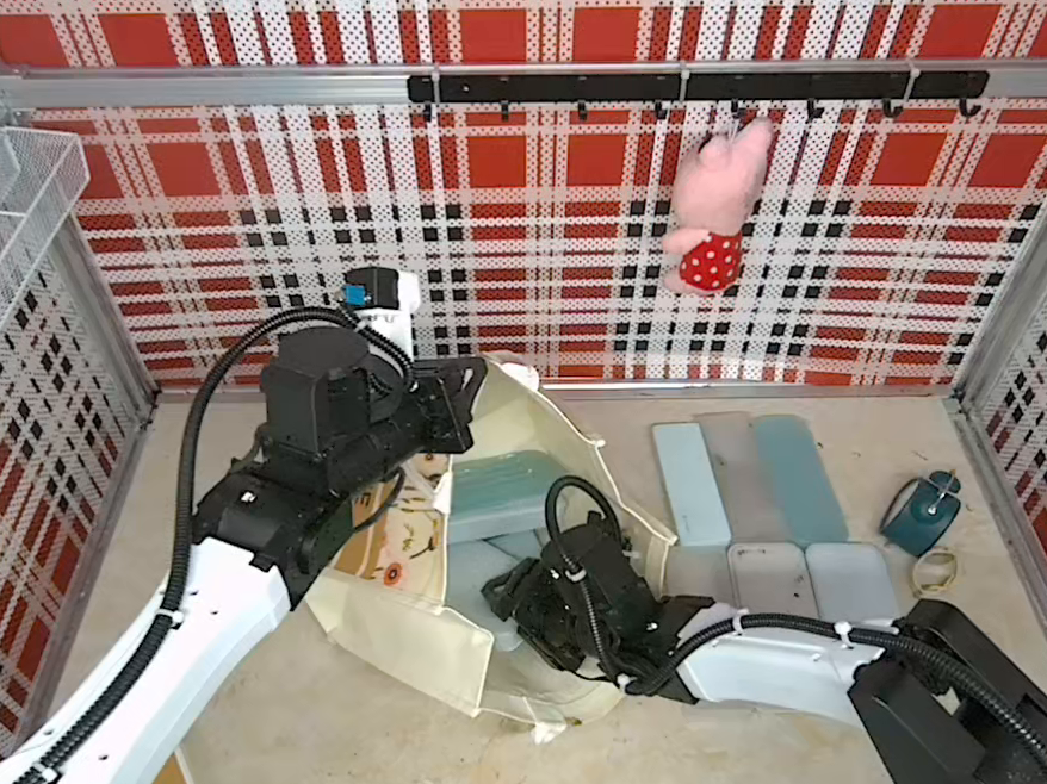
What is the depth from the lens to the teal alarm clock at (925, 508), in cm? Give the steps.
True size ≈ 10.3 cm
Opposite edges: (892, 541), (958, 476)
Size in the image = √((958 - 892)² + (541 - 476)²) = 93 px
Focal length ≈ 870 px
Depth = focal length × true size / size in the image = 870 × 10.3 / 93 = 96.4 cm
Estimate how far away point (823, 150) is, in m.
1.004
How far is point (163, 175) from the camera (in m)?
1.016
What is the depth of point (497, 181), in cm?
104.9
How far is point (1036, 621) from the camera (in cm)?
101.2
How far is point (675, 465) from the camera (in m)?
1.143
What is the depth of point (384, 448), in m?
0.623
